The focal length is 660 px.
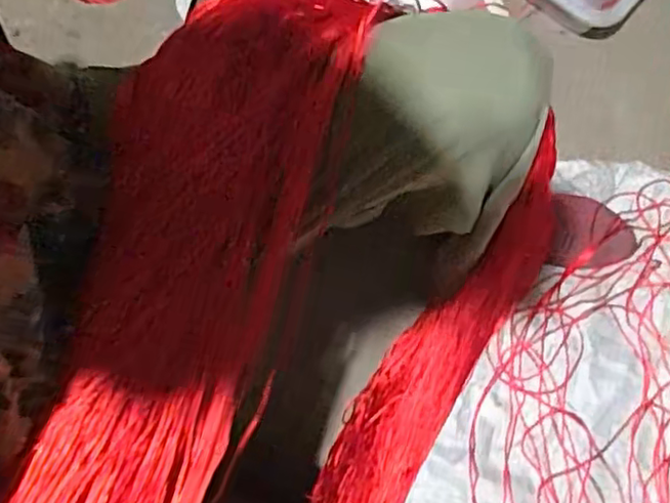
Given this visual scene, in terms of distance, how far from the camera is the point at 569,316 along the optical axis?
78.2cm

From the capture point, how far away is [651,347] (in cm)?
77.6

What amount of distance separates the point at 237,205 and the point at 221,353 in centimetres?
9.3

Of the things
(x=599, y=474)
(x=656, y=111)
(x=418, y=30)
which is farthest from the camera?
(x=656, y=111)

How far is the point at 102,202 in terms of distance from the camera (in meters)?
0.392

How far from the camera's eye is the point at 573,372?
0.768 m

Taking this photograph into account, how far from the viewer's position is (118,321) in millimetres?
404

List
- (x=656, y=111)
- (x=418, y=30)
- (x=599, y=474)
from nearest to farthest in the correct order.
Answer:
(x=418, y=30)
(x=599, y=474)
(x=656, y=111)

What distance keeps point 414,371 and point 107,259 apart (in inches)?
14.39

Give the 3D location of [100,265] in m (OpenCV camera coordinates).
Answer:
(-0.138, 0.008, 0.399)

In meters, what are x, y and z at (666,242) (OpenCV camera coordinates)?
(0.407, -0.011, 0.782)

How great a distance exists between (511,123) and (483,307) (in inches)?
11.33

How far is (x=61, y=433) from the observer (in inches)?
14.48

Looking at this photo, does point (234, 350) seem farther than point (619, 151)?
No

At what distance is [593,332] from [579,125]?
0.940ft

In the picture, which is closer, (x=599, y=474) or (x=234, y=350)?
(x=234, y=350)

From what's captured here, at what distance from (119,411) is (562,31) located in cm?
74.7

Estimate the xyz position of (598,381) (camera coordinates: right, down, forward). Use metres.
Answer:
(0.312, 0.154, 0.766)

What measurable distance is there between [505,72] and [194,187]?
0.647ft

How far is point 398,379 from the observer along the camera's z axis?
68.8 cm

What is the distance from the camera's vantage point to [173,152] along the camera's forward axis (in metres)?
0.390

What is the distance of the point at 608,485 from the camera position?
0.749 metres

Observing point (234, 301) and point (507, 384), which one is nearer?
point (234, 301)
